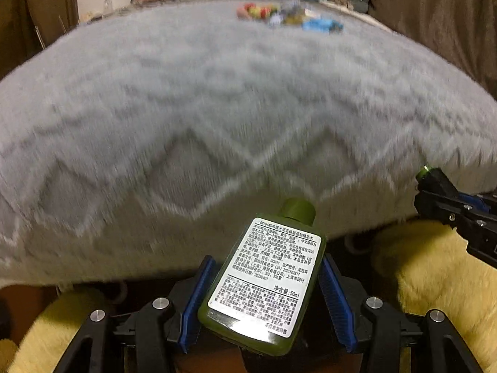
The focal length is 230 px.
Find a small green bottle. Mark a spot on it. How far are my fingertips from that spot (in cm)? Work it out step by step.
Where the fingertips would meet: at (268, 261), depth ≈ 13.1 cm
Small green bottle: at (264, 281), depth ≈ 8.6 cm
Forward = object depth - fingertip depth = 8.6 - 13.1 = -4.5 cm
Right of the fingertips ≈ -0.1 cm
Down from the fingertips ≈ -0.3 cm
Straight-line distance = √(forward² + right² + down²) = √((-4.5)² + (-0.1)² + (-0.3)²) = 4.5 cm
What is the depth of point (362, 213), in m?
0.226
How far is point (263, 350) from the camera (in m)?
0.071
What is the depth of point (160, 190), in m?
0.132
